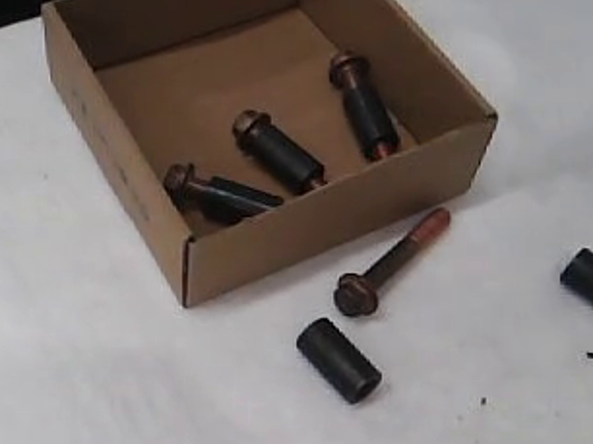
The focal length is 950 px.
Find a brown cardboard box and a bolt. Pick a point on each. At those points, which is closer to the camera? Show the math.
Brown cardboard box: pixel (157, 59), depth ≈ 48.7 cm
Bolt: pixel (355, 295), depth ≈ 39.6 cm
Compare the depths: 39.6 < 48.7
Closer to the camera: bolt
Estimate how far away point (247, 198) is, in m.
0.420
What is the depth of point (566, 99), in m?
0.481
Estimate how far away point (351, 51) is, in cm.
47.9
